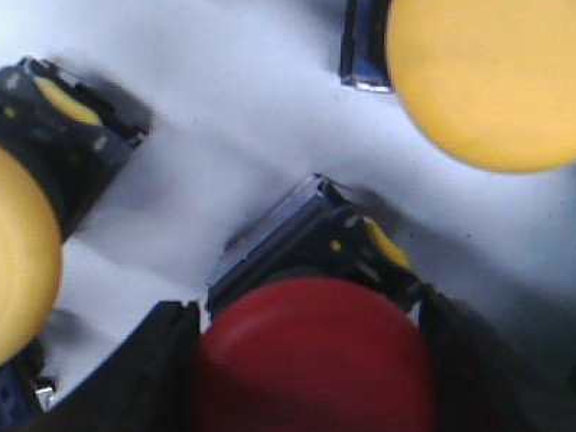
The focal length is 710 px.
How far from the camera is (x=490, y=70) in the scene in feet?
0.308

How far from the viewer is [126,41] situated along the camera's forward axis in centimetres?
16.4

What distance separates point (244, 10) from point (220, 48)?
0.010 metres

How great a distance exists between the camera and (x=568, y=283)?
0.186 metres

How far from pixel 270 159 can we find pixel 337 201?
3.0cm

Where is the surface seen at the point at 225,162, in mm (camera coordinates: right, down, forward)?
(-15, -13, 173)

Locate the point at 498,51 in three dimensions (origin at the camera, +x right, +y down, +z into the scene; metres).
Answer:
(0.028, -0.022, 0.093)

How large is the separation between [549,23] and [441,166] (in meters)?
0.084

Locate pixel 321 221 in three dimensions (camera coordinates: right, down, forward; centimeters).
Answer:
(0.7, 0.1, 14.4)

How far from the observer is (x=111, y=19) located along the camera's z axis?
0.162 metres

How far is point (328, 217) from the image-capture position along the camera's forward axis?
14.4 centimetres

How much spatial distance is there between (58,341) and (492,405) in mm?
127

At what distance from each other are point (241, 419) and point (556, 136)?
62 millimetres

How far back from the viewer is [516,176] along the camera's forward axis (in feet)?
0.580

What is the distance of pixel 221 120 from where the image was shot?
6.69 inches

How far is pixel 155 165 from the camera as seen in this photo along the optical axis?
6.80 inches

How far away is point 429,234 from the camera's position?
0.592 ft

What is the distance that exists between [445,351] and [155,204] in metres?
0.088

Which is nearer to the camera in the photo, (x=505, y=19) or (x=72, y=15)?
(x=505, y=19)

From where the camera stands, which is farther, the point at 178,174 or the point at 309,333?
the point at 178,174

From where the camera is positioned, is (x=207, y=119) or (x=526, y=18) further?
(x=207, y=119)
